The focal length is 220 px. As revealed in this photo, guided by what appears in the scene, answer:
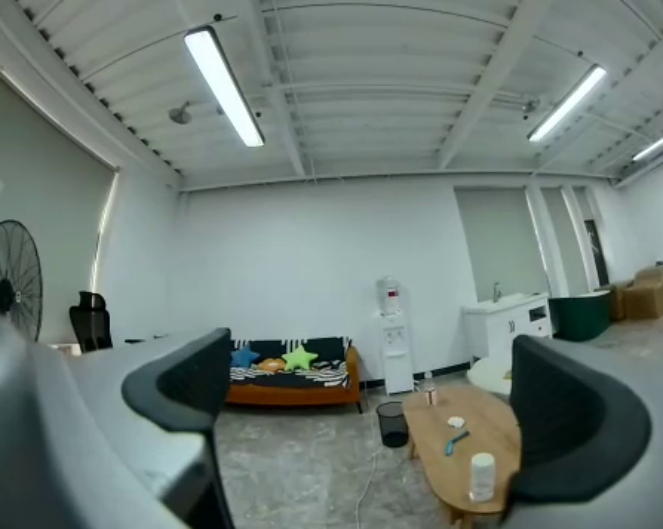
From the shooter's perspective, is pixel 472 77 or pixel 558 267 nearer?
pixel 472 77

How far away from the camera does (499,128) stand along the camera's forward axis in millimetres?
1936

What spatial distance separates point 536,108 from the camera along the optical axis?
3.920 feet

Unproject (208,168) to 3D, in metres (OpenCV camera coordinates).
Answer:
(-1.704, -1.242, 2.733)

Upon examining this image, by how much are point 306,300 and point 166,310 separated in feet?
6.22

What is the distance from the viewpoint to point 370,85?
4.938 ft

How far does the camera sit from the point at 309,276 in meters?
2.72

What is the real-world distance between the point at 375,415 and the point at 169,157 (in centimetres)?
366.5

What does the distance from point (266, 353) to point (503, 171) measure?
13.445ft

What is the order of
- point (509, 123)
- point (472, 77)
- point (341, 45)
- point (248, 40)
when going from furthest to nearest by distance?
point (509, 123) > point (472, 77) > point (341, 45) > point (248, 40)

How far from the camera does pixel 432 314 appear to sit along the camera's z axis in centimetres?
255.1

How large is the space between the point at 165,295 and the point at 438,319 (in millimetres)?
3498

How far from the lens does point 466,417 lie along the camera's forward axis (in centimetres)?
88.2

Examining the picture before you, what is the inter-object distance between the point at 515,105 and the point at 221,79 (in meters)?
2.80

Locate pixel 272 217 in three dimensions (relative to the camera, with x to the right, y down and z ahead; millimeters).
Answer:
(-776, -599, 2856)

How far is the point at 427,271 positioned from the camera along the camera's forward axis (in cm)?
262.5

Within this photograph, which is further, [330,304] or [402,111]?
[330,304]

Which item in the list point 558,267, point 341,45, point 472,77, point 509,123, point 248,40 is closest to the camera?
point 248,40

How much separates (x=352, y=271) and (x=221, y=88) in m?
2.21

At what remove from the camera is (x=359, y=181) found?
9.317 ft

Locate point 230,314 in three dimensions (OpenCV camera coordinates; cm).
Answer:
(-123.8, 63.0, 271.4)

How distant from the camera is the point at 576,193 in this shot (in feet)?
8.79

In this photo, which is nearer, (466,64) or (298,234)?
(466,64)
